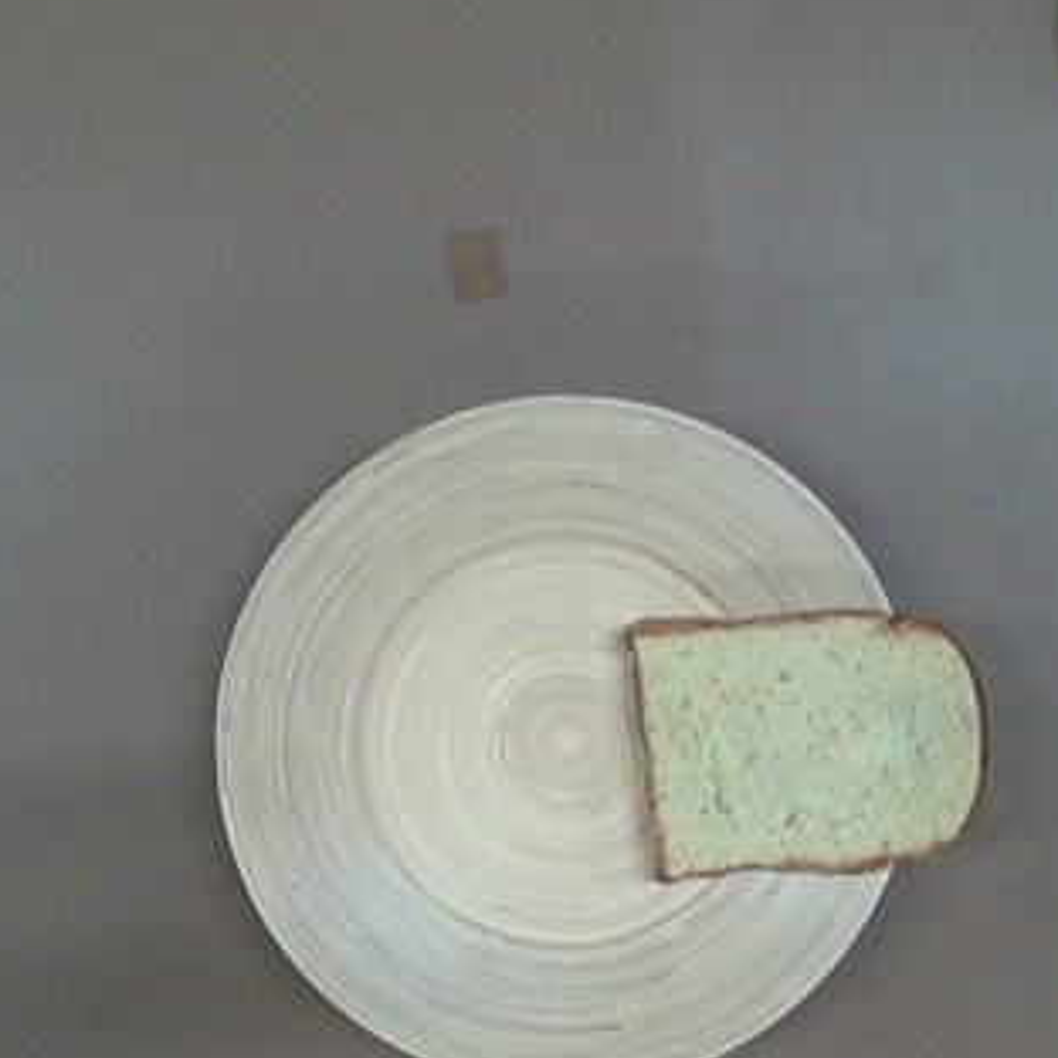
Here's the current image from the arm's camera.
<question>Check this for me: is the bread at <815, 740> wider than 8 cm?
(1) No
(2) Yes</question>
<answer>(2)</answer>
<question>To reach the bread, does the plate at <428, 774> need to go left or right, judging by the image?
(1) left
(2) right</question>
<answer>(2)</answer>
